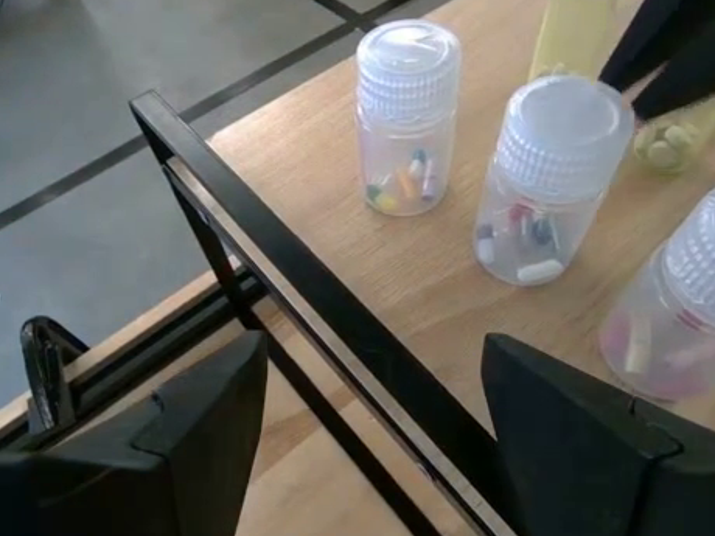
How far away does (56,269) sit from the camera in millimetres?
1359

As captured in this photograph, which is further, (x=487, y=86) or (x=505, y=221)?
(x=487, y=86)

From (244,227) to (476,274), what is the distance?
3.19 inches

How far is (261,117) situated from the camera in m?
0.23

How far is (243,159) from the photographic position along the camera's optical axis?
0.21 meters

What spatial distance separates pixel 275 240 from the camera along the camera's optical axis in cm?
14.8

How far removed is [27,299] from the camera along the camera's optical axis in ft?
4.31

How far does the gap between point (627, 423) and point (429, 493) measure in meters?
0.23

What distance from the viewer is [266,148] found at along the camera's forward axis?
0.709 feet

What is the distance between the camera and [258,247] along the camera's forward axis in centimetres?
14.7

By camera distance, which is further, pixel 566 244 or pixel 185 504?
pixel 566 244

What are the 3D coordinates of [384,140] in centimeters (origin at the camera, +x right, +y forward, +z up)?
(0.9, 16.4, 4.1)

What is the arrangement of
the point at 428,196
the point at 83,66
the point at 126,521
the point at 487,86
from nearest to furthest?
the point at 126,521, the point at 428,196, the point at 487,86, the point at 83,66

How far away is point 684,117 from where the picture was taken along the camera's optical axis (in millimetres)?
188

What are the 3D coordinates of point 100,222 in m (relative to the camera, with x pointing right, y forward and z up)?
(-0.754, 1.440, 0.132)

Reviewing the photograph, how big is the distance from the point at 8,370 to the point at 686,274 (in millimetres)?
1459

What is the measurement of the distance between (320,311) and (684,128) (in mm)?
155

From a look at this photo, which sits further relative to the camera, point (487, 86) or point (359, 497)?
point (359, 497)

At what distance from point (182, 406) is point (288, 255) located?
7.9cm

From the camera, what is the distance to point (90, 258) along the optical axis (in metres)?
1.37

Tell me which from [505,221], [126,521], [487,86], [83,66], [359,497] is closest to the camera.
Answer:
[126,521]

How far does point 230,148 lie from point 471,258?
0.373 ft

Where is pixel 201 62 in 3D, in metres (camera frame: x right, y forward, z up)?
(-0.578, 1.832, 0.757)
